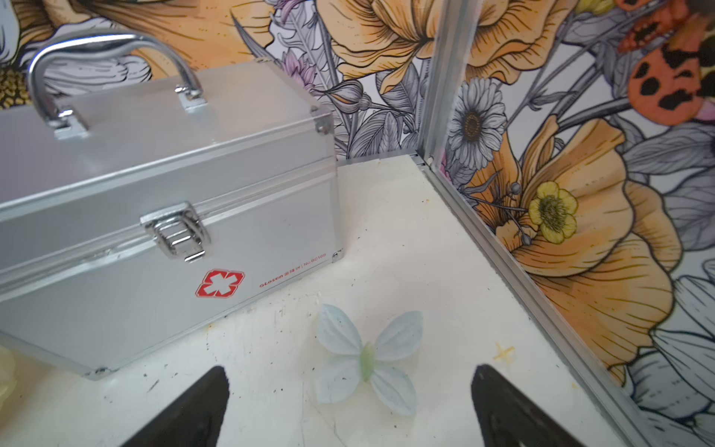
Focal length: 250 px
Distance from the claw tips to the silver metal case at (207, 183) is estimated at 14.4 cm.
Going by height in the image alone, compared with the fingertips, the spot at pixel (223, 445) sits lower.
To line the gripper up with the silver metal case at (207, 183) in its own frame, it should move 9.2 cm to the left and 4.2 cm up.
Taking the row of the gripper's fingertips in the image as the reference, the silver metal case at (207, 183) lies above it.
